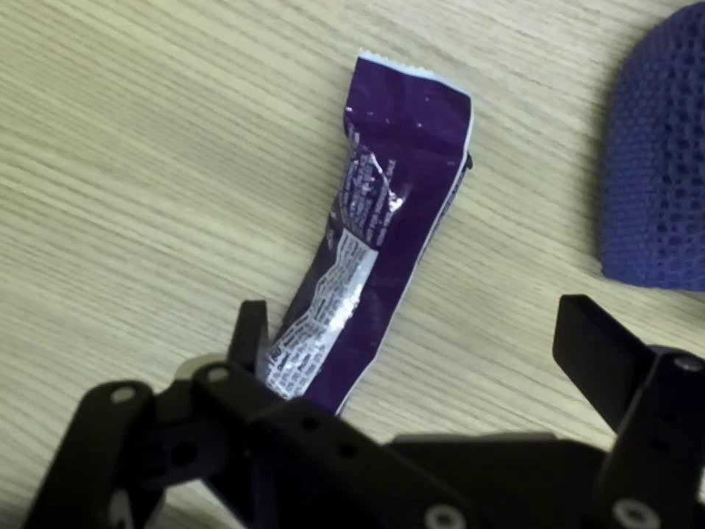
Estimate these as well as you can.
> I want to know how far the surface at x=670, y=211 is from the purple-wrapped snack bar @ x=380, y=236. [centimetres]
9.4 cm.
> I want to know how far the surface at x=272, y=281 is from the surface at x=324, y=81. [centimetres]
7.7 cm.
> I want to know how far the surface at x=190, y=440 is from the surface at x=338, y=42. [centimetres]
14.1 cm.
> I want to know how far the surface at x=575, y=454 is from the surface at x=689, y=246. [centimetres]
12.1 cm.
